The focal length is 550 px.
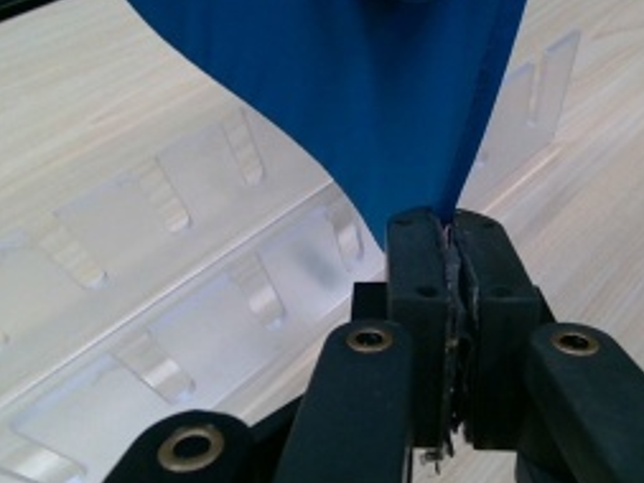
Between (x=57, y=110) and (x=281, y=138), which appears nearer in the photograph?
(x=281, y=138)

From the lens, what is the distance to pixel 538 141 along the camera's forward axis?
0.27 meters

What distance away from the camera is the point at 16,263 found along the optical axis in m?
0.20

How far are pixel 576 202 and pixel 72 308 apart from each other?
9.02 inches

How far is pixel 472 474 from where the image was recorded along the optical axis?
18.8 centimetres

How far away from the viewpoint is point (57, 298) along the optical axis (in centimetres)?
21.8

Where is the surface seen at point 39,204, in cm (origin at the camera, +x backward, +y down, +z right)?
(-30.3, -1.9, -14.4)

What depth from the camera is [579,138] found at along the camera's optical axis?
29.1 cm

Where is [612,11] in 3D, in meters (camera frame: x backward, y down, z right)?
(-0.376, -0.170, 0.213)

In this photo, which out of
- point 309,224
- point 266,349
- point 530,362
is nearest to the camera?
point 530,362

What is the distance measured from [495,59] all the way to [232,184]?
0.514 ft

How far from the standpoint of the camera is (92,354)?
0.24 metres

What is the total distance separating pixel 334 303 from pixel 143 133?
179mm

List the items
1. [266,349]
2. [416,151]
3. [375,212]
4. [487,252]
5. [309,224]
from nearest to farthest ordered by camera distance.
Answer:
[487,252] → [416,151] → [375,212] → [309,224] → [266,349]

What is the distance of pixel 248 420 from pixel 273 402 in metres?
0.01

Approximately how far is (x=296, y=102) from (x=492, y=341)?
11.3 centimetres

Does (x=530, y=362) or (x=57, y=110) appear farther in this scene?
(x=57, y=110)

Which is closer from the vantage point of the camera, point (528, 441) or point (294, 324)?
point (528, 441)

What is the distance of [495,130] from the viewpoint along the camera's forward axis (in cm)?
23.6

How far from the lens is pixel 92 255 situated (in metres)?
0.22

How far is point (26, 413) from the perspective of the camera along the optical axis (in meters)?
0.15

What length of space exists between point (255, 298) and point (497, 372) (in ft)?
0.39

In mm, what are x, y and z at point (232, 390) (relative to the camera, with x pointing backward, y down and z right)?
(-211, 55, -32)
